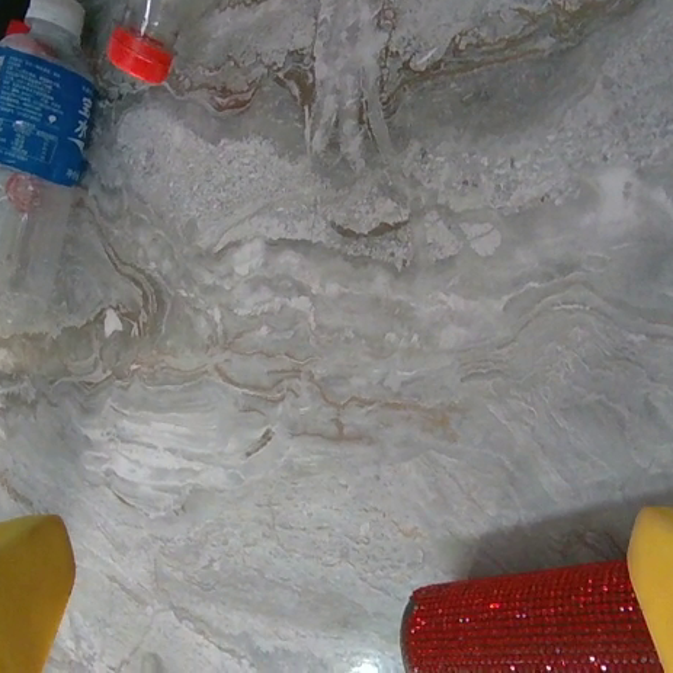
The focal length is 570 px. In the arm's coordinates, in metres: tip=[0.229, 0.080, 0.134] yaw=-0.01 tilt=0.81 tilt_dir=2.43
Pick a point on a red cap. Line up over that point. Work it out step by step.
Red cap: pixel (138, 55)
Going straight down, the gripper lands at: (579, 439)
Error right in the image ≈ -0.194 m
Error up in the image ≈ 0.180 m
Image right, in the arm's axes = (cos(yaw), sin(yaw)) = (cos(-0.01), sin(-0.01)) = (1.000, -0.010)
Image up, in the arm's axes = (-sin(yaw), cos(yaw)) = (0.010, 1.000)
Move = error right * image right + error up * image up = -0.194 * (1.000, -0.010) + 0.180 * (0.010, 1.000) = (-0.192, 0.182) m
Goal = tip + move = (0.229, 0.080) + (-0.192, 0.182) = (0.037, 0.262) m
Length of the move = sqrt((-0.192)^2 + 0.182^2) = 0.265 m
Lined up to begin with (within 0.02 m)? 0.265 >= 0.02, so no
